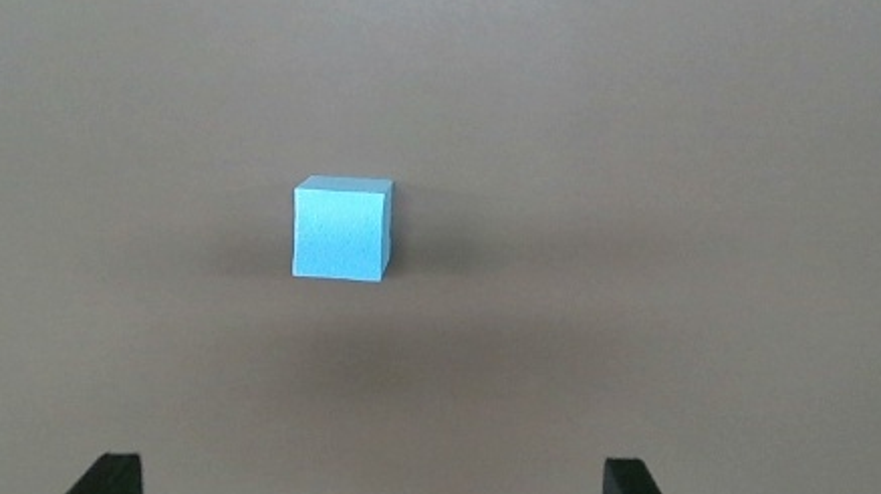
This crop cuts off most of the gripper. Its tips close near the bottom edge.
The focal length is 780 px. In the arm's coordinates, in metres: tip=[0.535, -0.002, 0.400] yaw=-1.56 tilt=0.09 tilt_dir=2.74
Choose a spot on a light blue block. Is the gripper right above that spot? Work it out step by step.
Light blue block: at (341, 210)
Where the gripper would land: (432, 167)
Offset right in the picture ≈ -0.058 m
Offset up in the picture ≈ -0.019 m
Picture right, in the arm's axes = (cos(yaw), sin(yaw)) = (cos(-1.56), sin(-1.56)) = (0.011, -1.000)
Picture up, in the arm's axes = (-sin(yaw), cos(yaw)) = (1.000, 0.011)
Move = offset right × picture right + offset up × picture up = -0.058 × (0.011, -1.000) + (-0.019) × (1.000, 0.011) = (-0.020, 0.058) m
Goal = tip + move = (0.535, -0.002) + (-0.020, 0.058) = (0.515, 0.056) m
Length of the move = √((-0.020)² + 0.058²) = 0.061 m
Lined up (within 0.02 m)? 0.061 ≥ 0.02, so no
